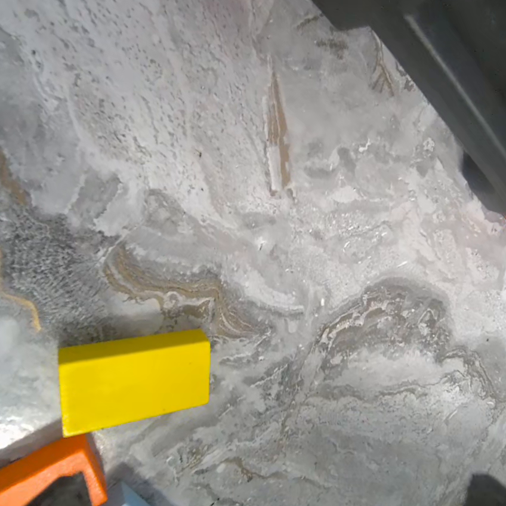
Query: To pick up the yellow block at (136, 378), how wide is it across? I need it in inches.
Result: About 1.3 in, judging by the image.
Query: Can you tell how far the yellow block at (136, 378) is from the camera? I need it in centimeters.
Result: I'd say 16.5 cm.
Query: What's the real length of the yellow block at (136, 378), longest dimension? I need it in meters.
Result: It comes to about 0.058 m.
